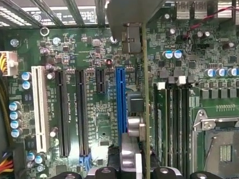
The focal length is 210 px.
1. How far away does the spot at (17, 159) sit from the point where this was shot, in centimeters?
20.5 cm.
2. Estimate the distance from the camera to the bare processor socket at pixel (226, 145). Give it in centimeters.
23.8 cm.
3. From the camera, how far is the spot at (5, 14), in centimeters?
16.3 cm.
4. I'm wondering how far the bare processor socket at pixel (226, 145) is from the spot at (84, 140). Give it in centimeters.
15.8 cm.
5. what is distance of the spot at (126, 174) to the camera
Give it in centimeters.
11.0 cm.
